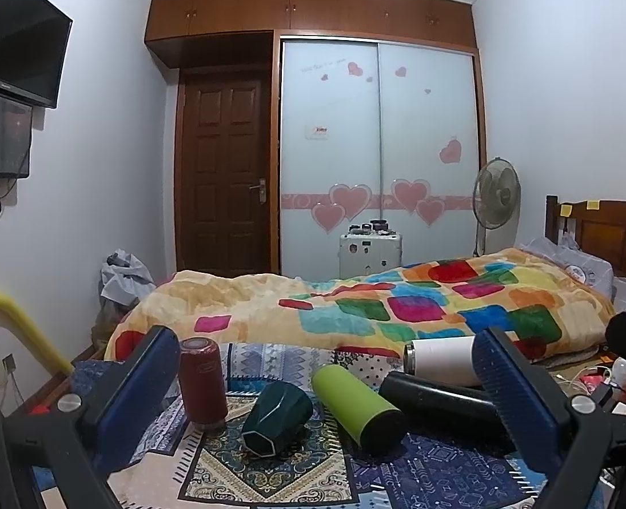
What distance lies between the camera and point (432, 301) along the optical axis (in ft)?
3.400

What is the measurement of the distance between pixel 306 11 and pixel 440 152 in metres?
1.419

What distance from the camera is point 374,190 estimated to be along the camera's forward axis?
2333 millimetres

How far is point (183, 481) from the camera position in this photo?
31.3 cm

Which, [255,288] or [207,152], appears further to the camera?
[207,152]

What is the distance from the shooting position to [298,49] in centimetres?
216.6

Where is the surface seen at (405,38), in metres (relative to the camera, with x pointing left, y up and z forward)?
(-0.665, 1.558, 2.140)

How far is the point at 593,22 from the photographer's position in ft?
3.189

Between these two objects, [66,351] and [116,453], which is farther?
[66,351]

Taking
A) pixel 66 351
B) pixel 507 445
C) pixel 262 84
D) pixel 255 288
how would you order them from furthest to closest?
1. pixel 262 84
2. pixel 66 351
3. pixel 255 288
4. pixel 507 445

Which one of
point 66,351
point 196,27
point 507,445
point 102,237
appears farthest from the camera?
point 196,27

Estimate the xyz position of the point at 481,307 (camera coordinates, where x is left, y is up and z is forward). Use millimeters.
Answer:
(-510, -170, 976)

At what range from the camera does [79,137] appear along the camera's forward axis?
57.61 inches

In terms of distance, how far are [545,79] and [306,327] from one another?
1874 mm

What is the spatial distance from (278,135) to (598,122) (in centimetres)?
191.6

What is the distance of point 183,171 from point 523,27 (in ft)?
9.278

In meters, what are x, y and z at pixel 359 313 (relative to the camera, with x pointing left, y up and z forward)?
(-0.122, -0.158, 0.920)

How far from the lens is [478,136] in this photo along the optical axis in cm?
229.0

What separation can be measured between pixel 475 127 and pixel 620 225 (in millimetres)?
1471

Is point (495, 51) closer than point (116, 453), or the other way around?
point (116, 453)

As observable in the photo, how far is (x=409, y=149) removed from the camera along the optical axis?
229.4cm

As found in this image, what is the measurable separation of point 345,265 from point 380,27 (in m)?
1.721

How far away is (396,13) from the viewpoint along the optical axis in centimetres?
210.4
